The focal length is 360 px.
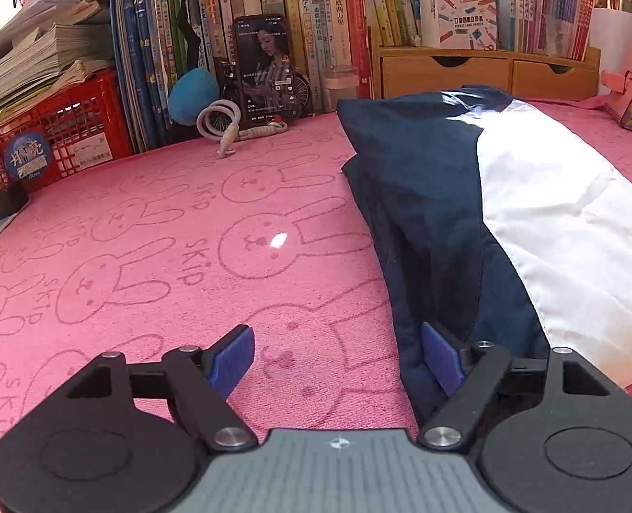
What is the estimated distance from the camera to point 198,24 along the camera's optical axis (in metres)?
0.400

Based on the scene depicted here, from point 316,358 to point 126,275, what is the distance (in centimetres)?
15.8

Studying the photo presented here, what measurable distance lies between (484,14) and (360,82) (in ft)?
0.796

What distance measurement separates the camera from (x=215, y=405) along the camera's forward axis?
72 millimetres

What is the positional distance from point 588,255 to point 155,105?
504 mm

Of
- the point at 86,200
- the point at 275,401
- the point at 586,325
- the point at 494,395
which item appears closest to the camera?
the point at 494,395

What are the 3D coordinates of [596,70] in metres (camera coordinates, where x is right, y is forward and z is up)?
(0.556, 0.477, 0.372)

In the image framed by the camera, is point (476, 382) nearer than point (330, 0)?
Yes

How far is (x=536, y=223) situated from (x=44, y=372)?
0.287 meters

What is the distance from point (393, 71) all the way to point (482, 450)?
0.524 meters

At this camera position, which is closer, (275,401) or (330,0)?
(275,401)

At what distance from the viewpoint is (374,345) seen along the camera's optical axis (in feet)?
0.552

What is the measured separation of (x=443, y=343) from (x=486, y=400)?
0.048 metres

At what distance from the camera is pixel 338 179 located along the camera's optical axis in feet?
1.024

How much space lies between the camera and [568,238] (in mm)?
138

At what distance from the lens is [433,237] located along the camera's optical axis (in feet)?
0.518

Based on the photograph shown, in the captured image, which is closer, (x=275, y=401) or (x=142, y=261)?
(x=275, y=401)

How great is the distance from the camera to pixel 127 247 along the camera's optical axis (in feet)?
0.867

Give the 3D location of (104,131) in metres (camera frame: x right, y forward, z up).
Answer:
(-0.298, 0.415, 0.170)

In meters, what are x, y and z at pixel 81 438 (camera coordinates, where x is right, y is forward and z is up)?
(-0.046, 0.052, -0.036)

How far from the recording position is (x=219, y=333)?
0.608ft

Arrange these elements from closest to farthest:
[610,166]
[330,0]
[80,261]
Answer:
1. [610,166]
2. [80,261]
3. [330,0]

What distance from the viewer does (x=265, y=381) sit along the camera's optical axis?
0.160 meters
